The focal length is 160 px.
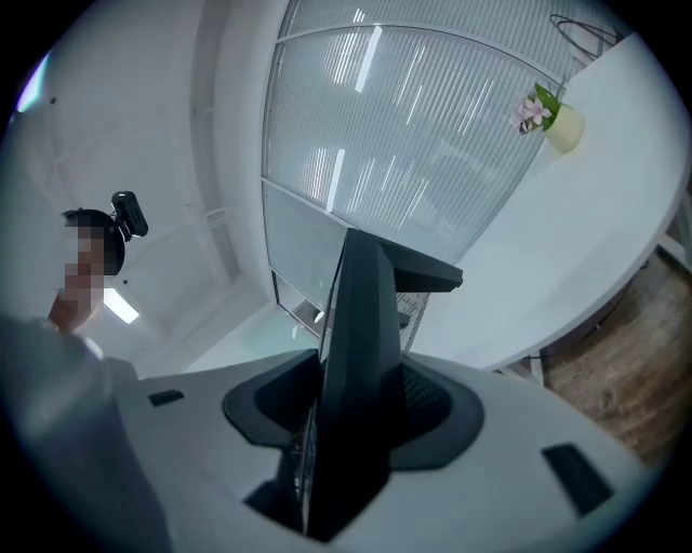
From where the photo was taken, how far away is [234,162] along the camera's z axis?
1302 millimetres

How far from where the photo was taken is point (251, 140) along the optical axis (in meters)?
1.032

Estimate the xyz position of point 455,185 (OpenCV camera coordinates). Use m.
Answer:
(0.453, -0.374, 0.578)

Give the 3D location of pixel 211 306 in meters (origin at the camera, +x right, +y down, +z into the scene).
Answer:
(-2.554, 0.623, 2.477)

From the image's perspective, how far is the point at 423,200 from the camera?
69.0 centimetres

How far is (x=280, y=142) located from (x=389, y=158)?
0.827 meters

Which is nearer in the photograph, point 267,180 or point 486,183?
point 486,183

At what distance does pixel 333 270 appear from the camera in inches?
50.61

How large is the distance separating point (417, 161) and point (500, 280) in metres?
0.588

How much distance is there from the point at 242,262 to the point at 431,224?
2.894m

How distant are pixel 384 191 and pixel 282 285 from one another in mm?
1889

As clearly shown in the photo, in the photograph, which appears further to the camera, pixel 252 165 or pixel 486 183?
pixel 252 165

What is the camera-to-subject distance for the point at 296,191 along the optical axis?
107.9 cm

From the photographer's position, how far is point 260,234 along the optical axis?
1.659 m

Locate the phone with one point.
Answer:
(362, 323)

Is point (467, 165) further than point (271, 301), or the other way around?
point (271, 301)

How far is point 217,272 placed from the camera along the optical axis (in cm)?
240.3

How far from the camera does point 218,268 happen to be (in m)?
2.365
